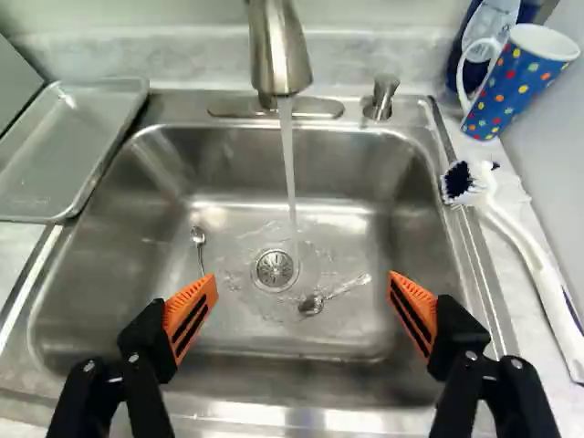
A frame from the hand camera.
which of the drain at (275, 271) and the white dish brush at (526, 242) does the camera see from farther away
the drain
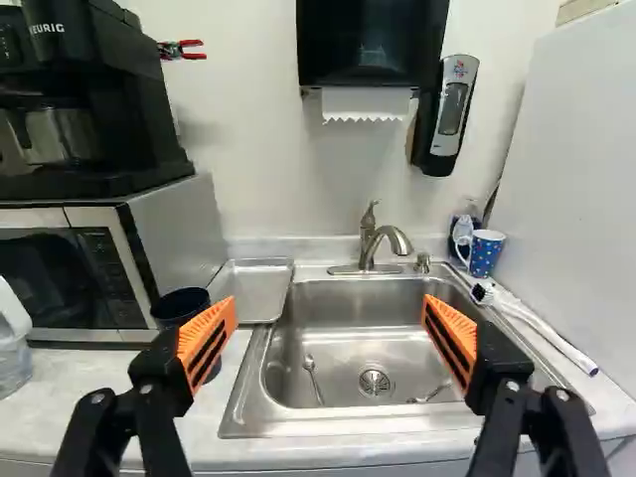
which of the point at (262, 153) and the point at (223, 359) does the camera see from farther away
the point at (262, 153)
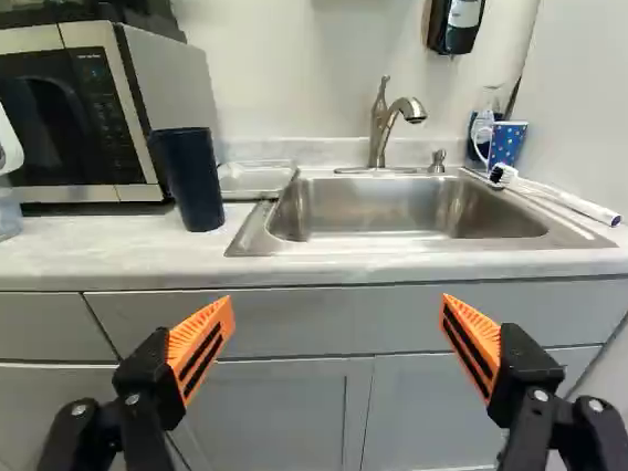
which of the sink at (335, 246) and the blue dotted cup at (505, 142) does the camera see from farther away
the blue dotted cup
